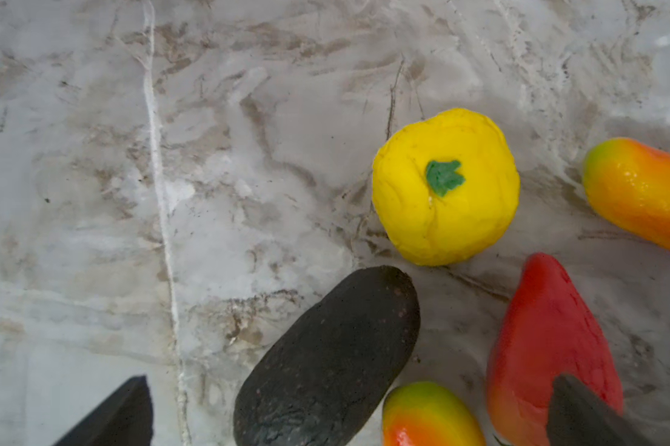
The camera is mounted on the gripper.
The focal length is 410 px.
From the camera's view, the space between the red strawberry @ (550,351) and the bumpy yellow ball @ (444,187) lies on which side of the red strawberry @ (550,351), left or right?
left
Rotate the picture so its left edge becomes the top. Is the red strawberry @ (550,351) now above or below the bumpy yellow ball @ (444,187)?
below
